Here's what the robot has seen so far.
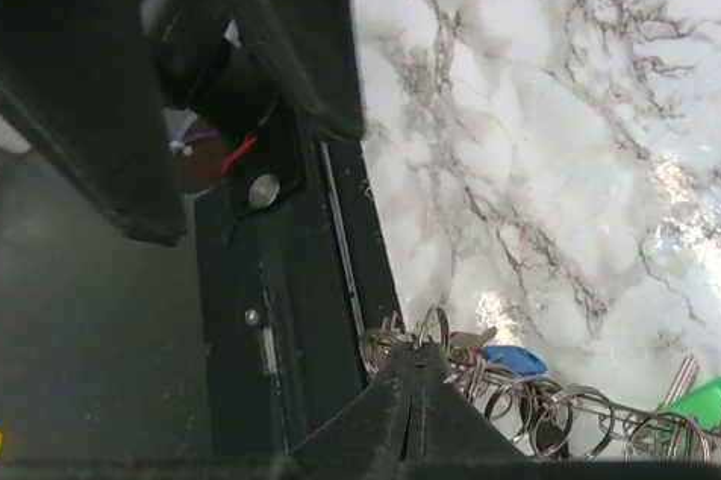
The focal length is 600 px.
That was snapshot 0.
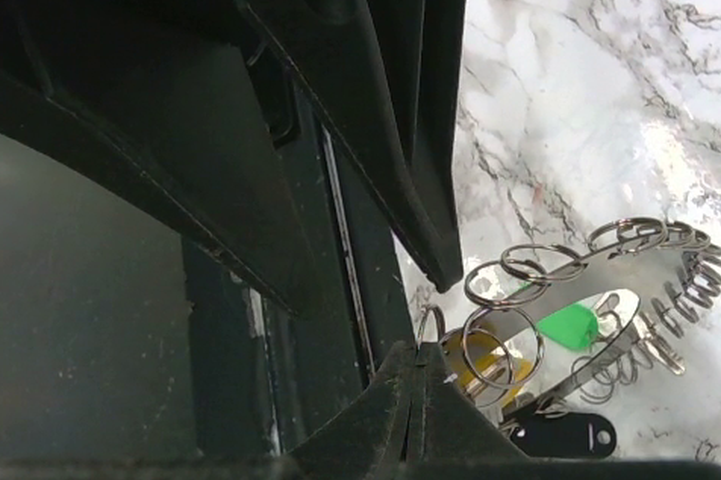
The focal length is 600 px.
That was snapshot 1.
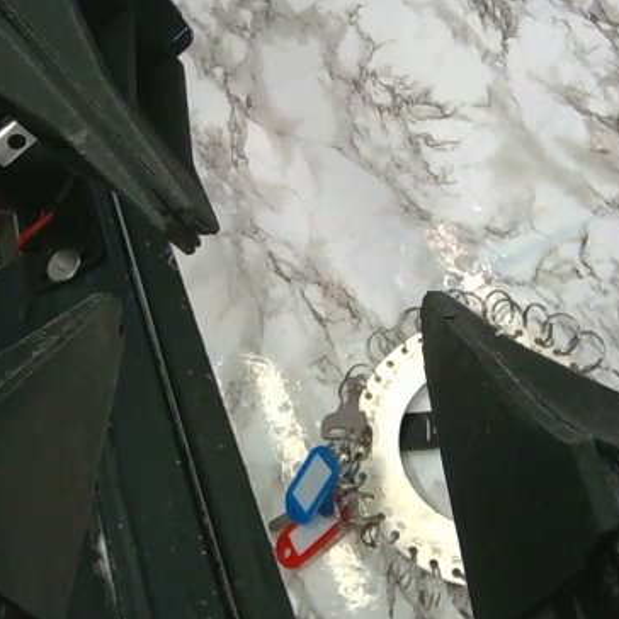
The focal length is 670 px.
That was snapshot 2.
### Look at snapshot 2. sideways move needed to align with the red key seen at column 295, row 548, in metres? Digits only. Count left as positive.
-0.006

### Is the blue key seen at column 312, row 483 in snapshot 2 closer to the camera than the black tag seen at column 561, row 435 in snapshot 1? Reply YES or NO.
NO.

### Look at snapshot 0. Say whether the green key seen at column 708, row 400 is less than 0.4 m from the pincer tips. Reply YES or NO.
YES.

